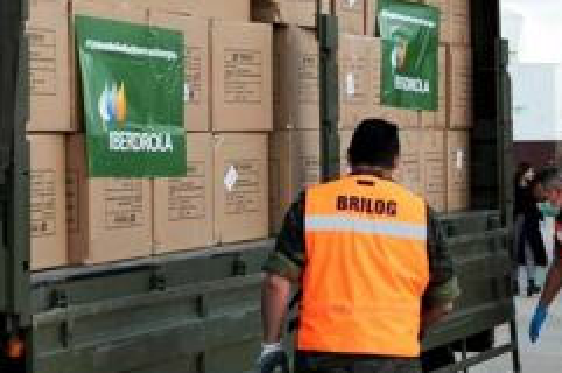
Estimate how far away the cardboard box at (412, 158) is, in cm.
839.8
